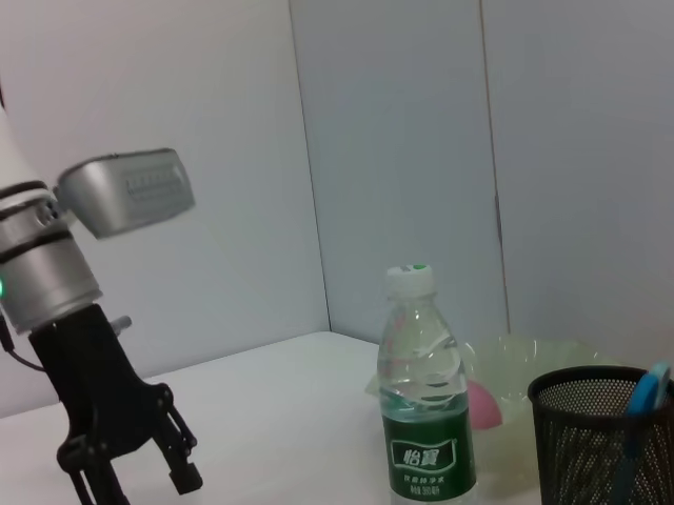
Operator: Depth-wise, how much farther is the surface at (195,415) than the surface at (53,219)? No need to be exact. Answer in a sentence.
Robot: The surface at (195,415) is farther by 32 cm.
Operator: Is the surface at (516,314) at a shallower depth than the surface at (318,48)? Return a boolean.
Robot: True
Operator: What's farther from the viewpoint: the surface at (565,243) or the surface at (303,169)? Answer in a sentence.
Robot: The surface at (303,169) is further away.
Operator: How much distance separates the camera from the surface at (102,66)? No need to be exact. Tell me briefly.
Robot: 82 cm.
